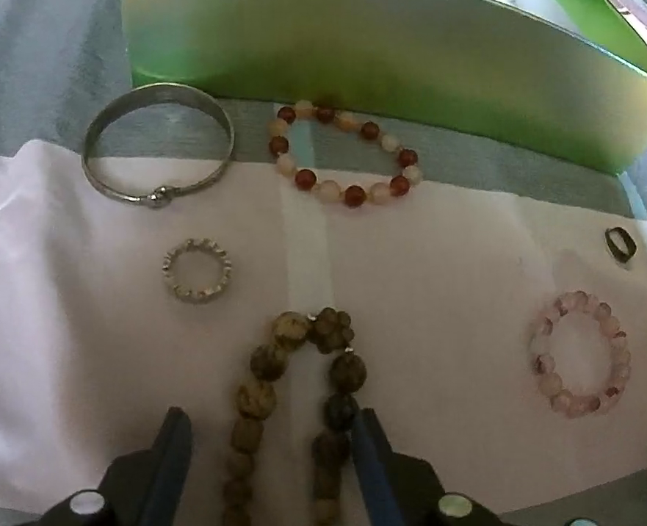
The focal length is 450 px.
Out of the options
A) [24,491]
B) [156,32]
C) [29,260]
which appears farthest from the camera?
[156,32]

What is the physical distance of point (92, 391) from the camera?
114 millimetres

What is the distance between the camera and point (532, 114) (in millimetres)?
198

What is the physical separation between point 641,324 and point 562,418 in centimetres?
8.2

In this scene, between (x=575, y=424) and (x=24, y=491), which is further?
(x=575, y=424)

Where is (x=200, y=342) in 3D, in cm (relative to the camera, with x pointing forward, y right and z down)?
(13.0, -3.7, 2.4)

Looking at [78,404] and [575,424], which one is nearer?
[78,404]

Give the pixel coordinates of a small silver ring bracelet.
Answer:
(197,278)

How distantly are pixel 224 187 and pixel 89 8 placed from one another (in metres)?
0.161

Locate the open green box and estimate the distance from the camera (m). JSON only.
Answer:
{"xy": [342, 22], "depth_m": 0.156}

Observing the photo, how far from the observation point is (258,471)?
115 millimetres

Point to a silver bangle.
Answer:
[157,151]

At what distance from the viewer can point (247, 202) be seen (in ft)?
0.526

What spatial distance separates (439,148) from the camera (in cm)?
20.1

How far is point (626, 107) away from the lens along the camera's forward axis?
0.185m

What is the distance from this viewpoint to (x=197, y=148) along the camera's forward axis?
6.63 inches

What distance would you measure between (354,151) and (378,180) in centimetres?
1.7

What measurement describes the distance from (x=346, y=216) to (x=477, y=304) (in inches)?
2.32

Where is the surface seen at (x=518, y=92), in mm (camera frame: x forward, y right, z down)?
(186, 91, -79)

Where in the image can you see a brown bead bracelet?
(242, 404)

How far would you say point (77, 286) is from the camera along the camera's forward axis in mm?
128
